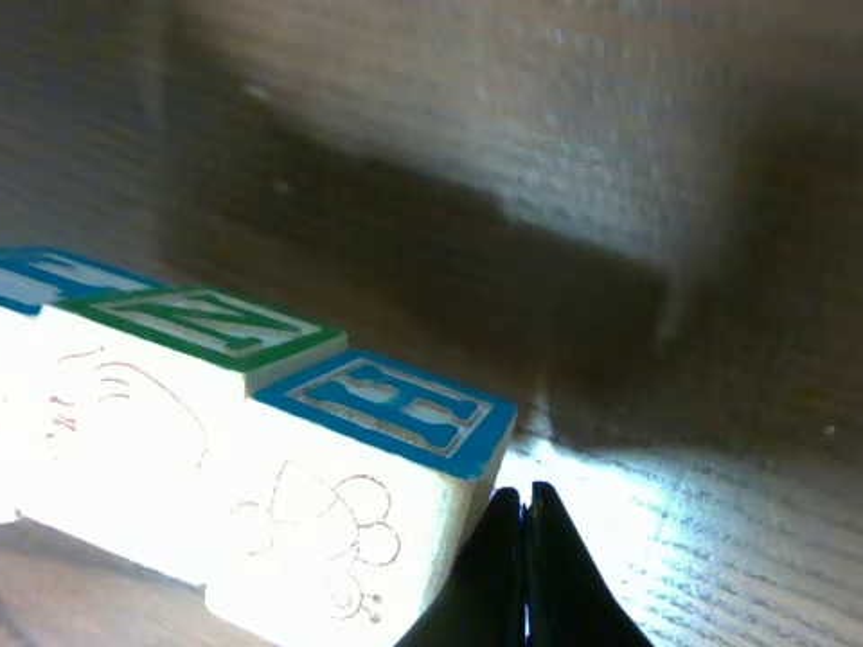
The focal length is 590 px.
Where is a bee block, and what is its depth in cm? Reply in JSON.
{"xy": [168, 351], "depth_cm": 7.2}
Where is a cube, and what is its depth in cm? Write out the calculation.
Location: (371, 441)
Edges: (238, 469), (458, 542)
Size in pixels = sqrt((458 - 238)^2 + (542 - 469)^2) = 232 px
True size ≈ 2.9 cm
Depth = focal length * true size / size in pixels = 590 * 2.9 / 232 = 7.4 cm
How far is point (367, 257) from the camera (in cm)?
10.9
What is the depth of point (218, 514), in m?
0.074
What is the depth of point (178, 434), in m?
0.073
